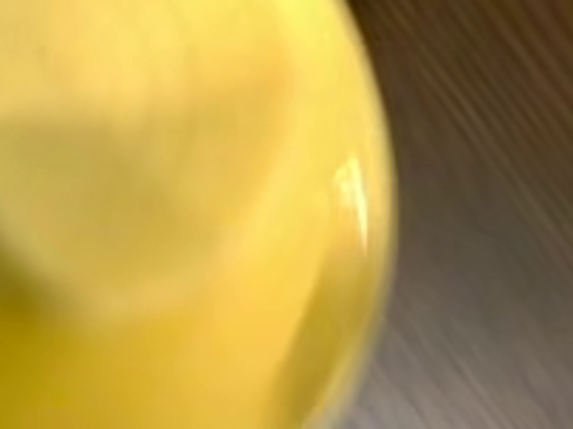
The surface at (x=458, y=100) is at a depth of 14.6 cm.
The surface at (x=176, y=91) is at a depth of 14.9 cm.
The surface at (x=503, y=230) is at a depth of 15.6 cm.
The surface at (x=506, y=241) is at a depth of 15.7 cm.
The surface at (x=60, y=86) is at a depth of 15.2 cm.
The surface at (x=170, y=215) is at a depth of 15.9 cm.
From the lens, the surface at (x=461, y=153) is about 15.0 cm away.
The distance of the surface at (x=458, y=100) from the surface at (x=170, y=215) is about 5.2 cm.
